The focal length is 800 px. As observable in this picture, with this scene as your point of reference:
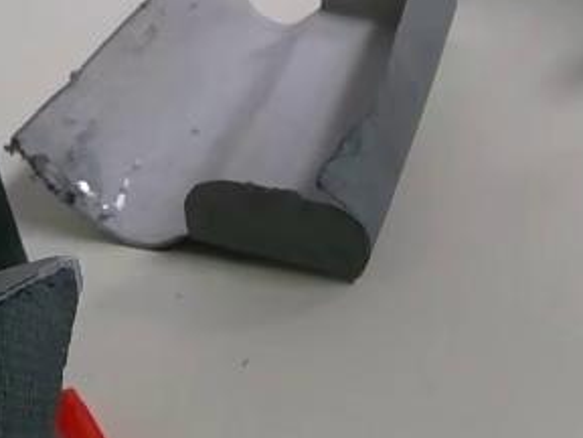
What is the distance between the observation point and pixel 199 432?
201mm

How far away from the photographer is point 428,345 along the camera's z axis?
0.709 ft

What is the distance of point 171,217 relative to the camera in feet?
0.870

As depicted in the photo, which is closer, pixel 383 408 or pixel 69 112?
pixel 383 408

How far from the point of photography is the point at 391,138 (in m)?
0.253

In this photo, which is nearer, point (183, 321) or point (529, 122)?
point (183, 321)

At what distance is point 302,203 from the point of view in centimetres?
22.9

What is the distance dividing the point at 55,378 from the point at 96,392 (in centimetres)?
12.6

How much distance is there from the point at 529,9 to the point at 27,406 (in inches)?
12.62

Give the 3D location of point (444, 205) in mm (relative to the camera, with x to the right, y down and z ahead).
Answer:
(49, -4, 259)

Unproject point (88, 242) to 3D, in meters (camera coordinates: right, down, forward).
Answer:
(-0.066, 0.008, 0.262)

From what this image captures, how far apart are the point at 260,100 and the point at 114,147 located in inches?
2.59

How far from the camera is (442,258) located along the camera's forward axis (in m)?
0.240

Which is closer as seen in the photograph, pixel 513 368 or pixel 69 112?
pixel 513 368

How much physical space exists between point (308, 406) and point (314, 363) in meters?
0.014

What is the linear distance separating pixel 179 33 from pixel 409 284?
15.1 centimetres

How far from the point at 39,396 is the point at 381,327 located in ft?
0.476

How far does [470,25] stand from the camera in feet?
1.140

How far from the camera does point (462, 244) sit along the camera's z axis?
0.244m

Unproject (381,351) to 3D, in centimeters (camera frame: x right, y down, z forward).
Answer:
(2.4, 3.6, 21.6)

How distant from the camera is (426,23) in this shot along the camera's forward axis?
0.990 feet
